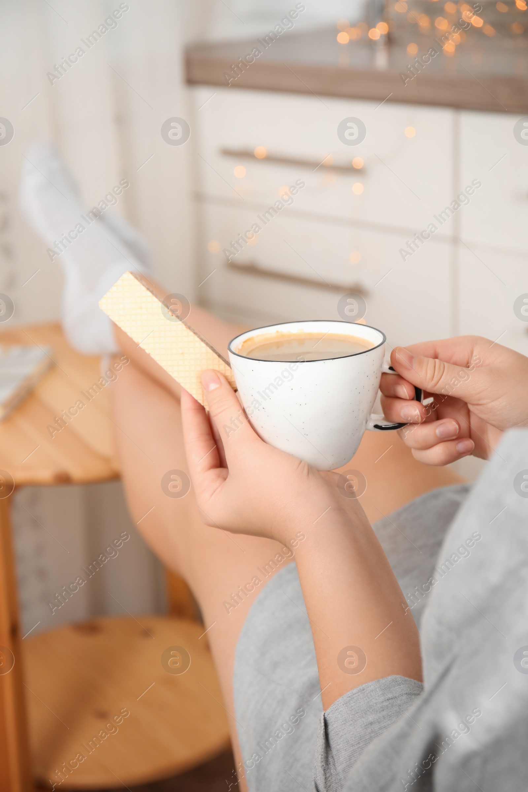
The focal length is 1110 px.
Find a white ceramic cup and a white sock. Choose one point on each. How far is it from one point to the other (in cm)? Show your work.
White ceramic cup: at (313, 394), depth ≈ 75.0 cm
White sock: at (84, 250), depth ≈ 118.3 cm
Offset in the image plane ≈ 27.4 cm
Depth offset = 118.3 - 75.0 = 43.3 cm
Total distance = sqrt(offset in the image plane^2 + depth offset^2) = sqrt(27.4^2 + 43.3^2) = 51.2 cm
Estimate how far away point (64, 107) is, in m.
1.364
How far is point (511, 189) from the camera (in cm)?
118.1
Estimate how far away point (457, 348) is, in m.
0.832
